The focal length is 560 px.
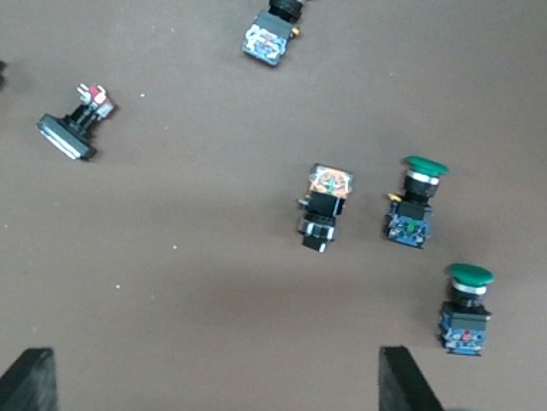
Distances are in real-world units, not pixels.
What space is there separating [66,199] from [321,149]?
0.796 ft

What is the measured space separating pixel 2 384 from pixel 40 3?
0.446 meters

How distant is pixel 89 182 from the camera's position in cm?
51.2

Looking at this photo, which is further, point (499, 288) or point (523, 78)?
point (499, 288)

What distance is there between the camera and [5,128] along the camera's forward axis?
1.651ft

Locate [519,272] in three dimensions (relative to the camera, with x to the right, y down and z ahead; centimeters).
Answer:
(22.8, 6.2, 52.7)

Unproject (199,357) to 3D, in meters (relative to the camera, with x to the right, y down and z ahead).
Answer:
(-0.071, 0.145, 0.540)

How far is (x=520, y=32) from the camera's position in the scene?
1.612ft

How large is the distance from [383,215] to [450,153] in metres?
0.083

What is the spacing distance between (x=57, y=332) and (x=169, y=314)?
11.1 centimetres

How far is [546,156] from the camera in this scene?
1.672 feet

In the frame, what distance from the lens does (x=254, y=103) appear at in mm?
501

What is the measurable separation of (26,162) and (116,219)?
100mm

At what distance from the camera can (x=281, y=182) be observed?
1.683ft

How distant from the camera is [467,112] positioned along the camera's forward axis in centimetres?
50.3

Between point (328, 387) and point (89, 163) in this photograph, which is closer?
point (89, 163)

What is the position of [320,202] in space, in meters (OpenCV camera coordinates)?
(0.041, -0.003, 0.496)

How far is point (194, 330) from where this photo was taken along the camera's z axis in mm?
536

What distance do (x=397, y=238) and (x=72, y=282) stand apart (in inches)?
12.07

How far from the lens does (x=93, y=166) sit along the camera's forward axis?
51.0 cm
